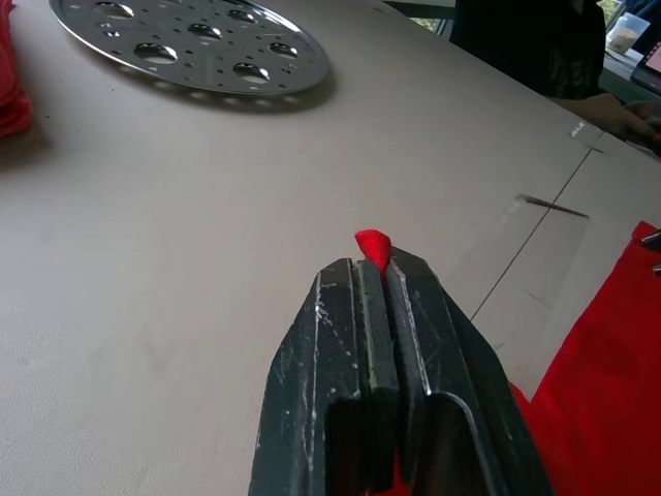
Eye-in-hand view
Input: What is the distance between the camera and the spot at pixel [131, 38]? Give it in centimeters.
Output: Roughly 26.6 cm.
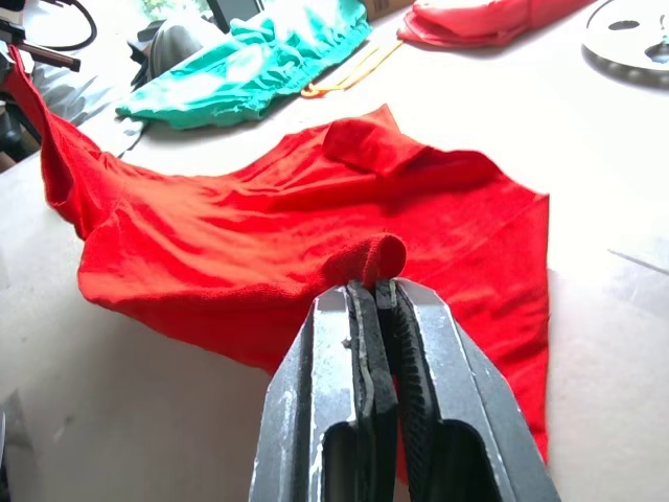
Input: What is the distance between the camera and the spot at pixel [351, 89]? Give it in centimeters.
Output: Roughly 46.7 cm.
